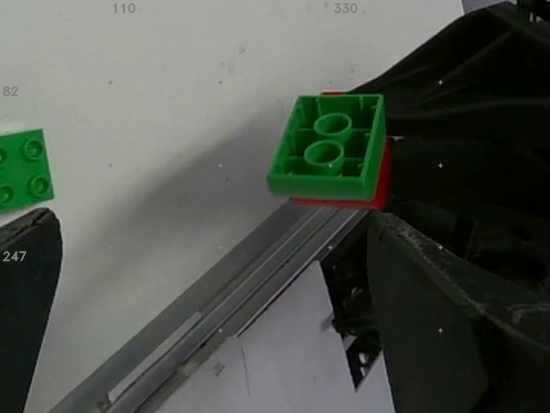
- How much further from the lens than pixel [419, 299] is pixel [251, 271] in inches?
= 11.2
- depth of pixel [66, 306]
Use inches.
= 11.4
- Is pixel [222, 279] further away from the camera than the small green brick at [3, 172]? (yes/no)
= Yes
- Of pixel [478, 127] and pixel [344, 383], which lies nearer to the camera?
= pixel [478, 127]
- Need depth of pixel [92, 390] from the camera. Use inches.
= 12.1
